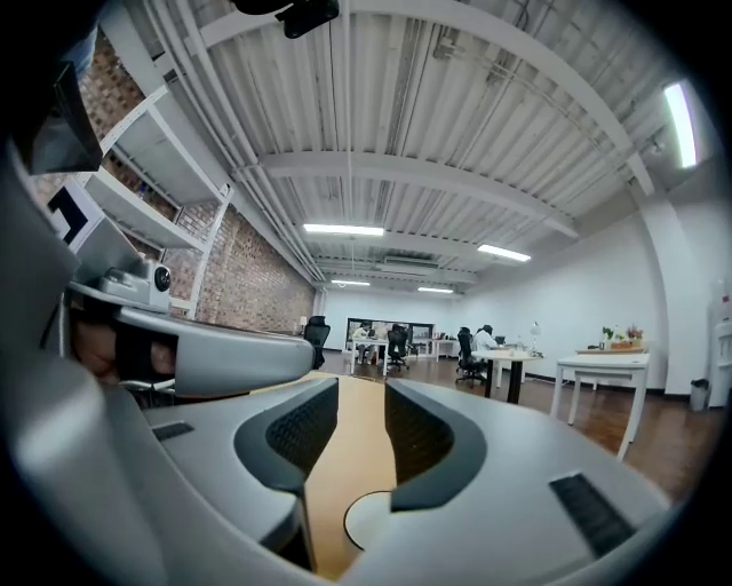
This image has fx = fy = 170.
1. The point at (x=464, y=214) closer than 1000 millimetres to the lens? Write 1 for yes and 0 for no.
0
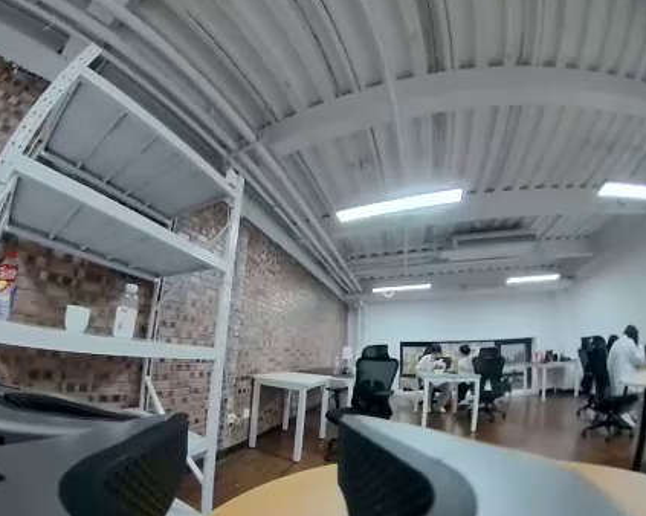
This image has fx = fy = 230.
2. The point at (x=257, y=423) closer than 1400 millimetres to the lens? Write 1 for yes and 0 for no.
0
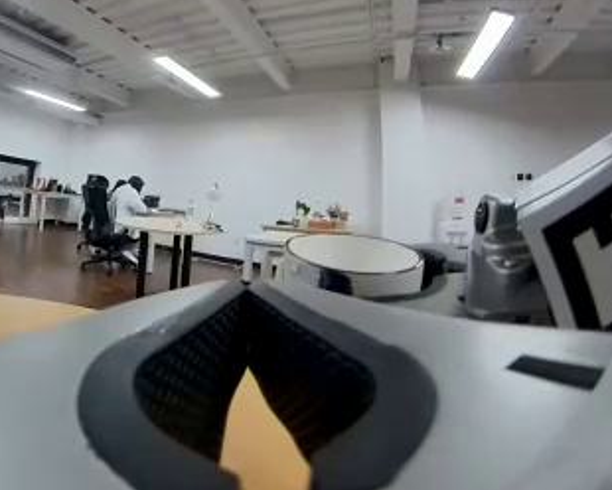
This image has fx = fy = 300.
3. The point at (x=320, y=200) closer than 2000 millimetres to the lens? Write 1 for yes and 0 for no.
0
